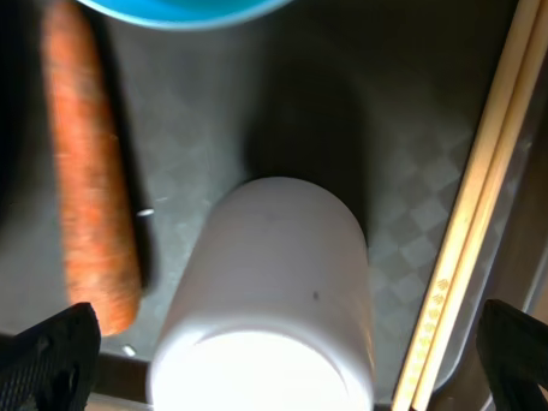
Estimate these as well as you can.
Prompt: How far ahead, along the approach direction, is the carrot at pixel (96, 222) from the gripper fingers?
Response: Roughly 60 millimetres

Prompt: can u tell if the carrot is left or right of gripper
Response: Left

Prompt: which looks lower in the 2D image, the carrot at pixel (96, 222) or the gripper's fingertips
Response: The gripper's fingertips

